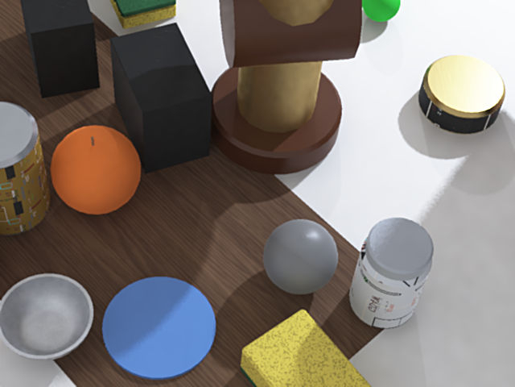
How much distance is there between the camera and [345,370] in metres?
0.83

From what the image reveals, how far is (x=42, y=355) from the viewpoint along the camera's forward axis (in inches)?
32.79

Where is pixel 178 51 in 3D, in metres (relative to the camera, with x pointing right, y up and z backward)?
(-0.075, 0.134, -0.949)

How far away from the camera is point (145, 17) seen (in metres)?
1.08

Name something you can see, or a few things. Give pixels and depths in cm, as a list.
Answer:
- ball (300, 256): 86.4 cm
- bowl (45, 317): 88.0 cm

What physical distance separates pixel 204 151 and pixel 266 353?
0.24 metres

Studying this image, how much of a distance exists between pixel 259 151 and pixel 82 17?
0.698ft

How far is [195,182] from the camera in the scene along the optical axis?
978mm

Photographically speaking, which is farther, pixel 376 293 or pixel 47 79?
pixel 47 79

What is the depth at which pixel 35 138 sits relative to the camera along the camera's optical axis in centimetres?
86.2

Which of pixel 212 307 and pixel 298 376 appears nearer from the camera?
pixel 298 376

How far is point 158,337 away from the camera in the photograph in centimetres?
87.5

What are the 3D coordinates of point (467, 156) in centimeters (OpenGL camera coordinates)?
(21.3, 3.7, -101.8)

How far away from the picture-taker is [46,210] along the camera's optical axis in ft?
3.08

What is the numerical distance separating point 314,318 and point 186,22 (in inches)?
15.03

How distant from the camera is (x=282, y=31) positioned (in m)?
0.85

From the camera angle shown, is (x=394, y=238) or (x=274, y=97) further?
(x=274, y=97)

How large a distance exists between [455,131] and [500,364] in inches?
10.05
